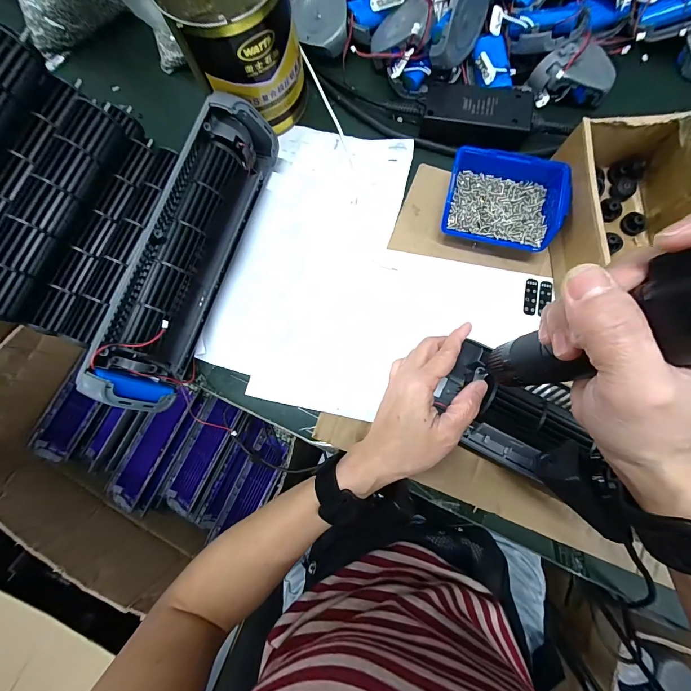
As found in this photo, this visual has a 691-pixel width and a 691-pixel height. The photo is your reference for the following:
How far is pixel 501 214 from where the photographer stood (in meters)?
0.334

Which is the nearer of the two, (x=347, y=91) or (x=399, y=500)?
(x=399, y=500)

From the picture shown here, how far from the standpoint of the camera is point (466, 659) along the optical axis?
244 millimetres

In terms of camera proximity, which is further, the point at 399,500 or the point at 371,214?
the point at 371,214

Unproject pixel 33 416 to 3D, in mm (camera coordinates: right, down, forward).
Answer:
(-612, 139, 633)

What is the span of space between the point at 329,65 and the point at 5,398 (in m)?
0.752

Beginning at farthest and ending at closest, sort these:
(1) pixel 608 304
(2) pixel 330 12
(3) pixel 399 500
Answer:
(2) pixel 330 12 → (3) pixel 399 500 → (1) pixel 608 304

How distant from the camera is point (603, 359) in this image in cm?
13.0

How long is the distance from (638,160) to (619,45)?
162 mm

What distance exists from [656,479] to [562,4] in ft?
1.749

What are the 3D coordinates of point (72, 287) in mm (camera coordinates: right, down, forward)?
(-276, -58, 326)

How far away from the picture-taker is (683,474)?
0.494 feet

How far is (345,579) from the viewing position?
35.2cm

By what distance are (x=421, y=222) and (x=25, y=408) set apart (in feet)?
2.567

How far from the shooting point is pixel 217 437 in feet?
2.157

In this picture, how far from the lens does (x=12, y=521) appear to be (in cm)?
52.0

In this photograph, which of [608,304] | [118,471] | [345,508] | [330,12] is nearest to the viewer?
[608,304]

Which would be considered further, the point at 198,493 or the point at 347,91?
the point at 198,493

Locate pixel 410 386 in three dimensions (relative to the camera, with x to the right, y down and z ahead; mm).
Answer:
(53, 34, 264)

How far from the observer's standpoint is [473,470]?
12.46 inches

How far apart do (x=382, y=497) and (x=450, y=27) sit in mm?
462

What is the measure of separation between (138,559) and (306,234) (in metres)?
0.709

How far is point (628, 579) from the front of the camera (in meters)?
0.294
